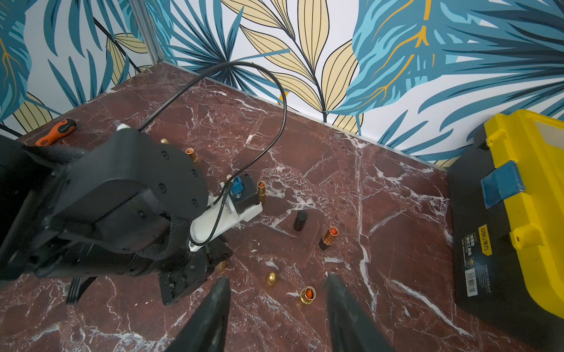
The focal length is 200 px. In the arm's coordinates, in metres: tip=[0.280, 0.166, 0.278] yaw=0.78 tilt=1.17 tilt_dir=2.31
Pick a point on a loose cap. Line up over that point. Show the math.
Loose cap: at (271, 278)
Going straight down, the gripper lands at: (260, 332)
Gap right in the picture ≈ 0.012 m
Gap up in the picture ≈ 0.061 m
Picture right, in the arm's axes = (cos(yaw), sin(yaw)) = (cos(0.78), sin(0.78)) = (0.711, 0.703)
Picture up, in the arm's axes = (-sin(yaw), cos(yaw)) = (-0.703, 0.711)
Move = gap right * picture right + gap up * picture up = 0.012 * (0.711, 0.703) + 0.061 * (-0.703, 0.711) = (-0.034, 0.052) m
Goal = tip + move = (0.280, 0.166) + (-0.034, 0.052) = (0.246, 0.218) m
Distance to move = sqrt((-0.034)^2 + 0.052^2) = 0.062 m
Already lined up (within 0.02 m)? 0.062 >= 0.02, so no
